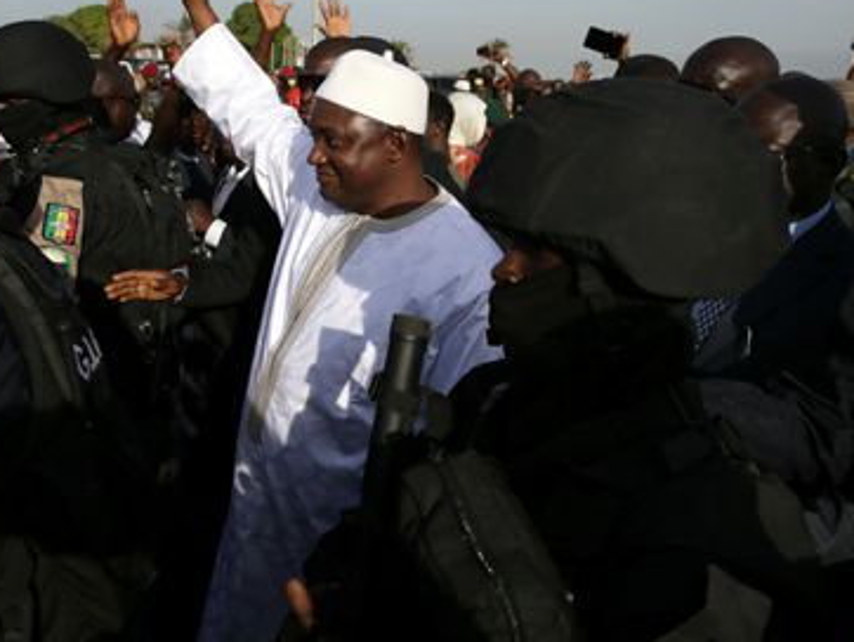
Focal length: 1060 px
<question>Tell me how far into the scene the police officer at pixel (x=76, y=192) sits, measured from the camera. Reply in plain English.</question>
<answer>From the viewpoint of this photo, the police officer at pixel (x=76, y=192) is 221 cm away.</answer>
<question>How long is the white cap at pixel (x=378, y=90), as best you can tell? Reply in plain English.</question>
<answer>The span of the white cap at pixel (x=378, y=90) along its longest direction is 16 cm.</answer>
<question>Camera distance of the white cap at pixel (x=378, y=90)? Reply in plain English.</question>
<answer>Along the camera's viewing axis, the white cap at pixel (x=378, y=90) is 167 cm out.</answer>
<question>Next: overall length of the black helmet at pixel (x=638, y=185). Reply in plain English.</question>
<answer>The physical length of the black helmet at pixel (x=638, y=185) comes to roughly 31 cm.</answer>
